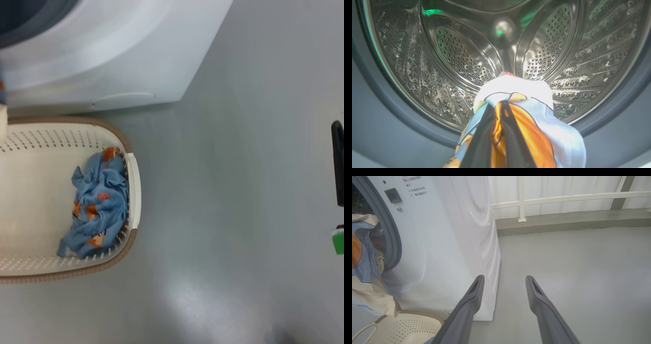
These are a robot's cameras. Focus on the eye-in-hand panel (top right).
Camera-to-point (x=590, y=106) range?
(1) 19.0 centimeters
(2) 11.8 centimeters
1

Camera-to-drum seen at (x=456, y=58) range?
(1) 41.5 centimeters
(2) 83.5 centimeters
1

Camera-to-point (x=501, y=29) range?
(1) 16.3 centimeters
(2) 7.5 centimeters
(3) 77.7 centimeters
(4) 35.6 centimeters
4

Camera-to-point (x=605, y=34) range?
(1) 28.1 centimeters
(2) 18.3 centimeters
1

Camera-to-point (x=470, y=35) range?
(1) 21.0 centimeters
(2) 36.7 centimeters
2

